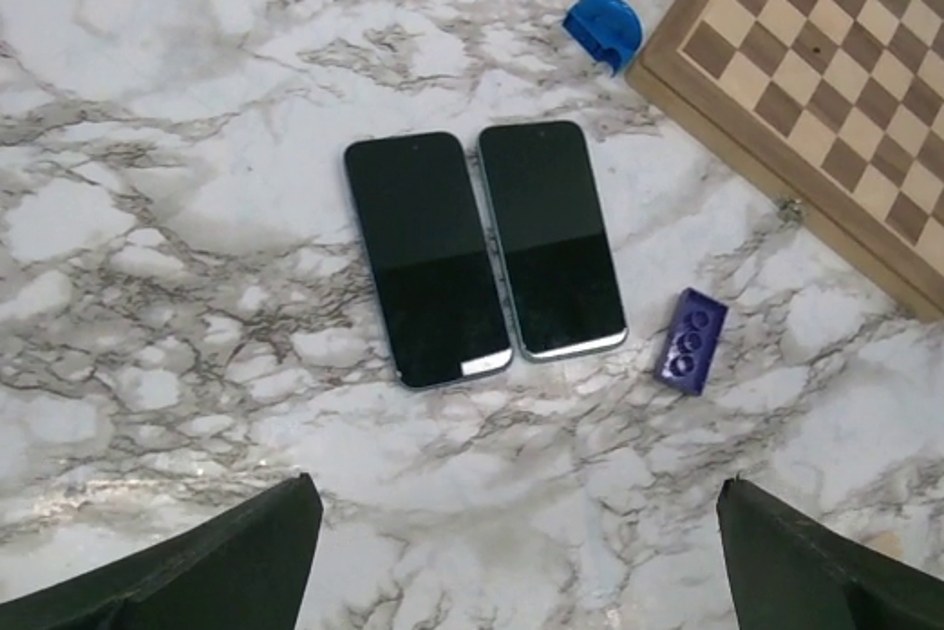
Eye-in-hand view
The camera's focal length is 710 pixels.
To carry the purple brick near (697, 323) over to the phone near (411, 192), should the arm head toward the left side of the frame?
yes
Looking at the front of a transparency of this image, is the purple brick near (697, 323) on the left or right of the phone?
right
